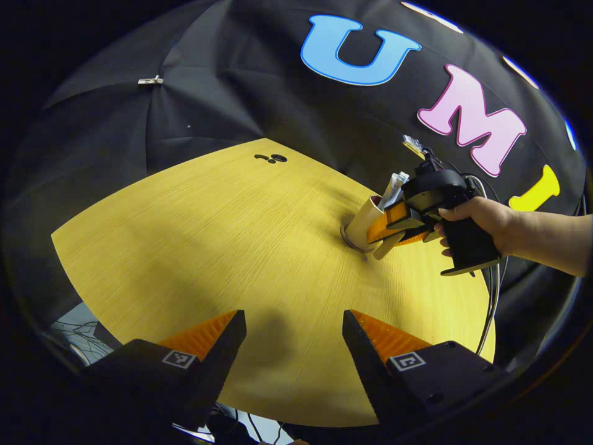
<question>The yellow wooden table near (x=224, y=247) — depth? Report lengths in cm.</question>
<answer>Approx. 26 cm.</answer>
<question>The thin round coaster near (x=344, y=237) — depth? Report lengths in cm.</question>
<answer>Approx. 38 cm.</answer>
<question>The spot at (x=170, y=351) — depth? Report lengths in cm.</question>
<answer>Approx. 6 cm.</answer>
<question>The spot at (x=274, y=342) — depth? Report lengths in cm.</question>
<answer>Approx. 19 cm.</answer>
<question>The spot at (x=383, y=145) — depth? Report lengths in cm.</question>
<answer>Approx. 53 cm.</answer>
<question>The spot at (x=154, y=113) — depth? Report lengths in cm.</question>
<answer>Approx. 43 cm.</answer>
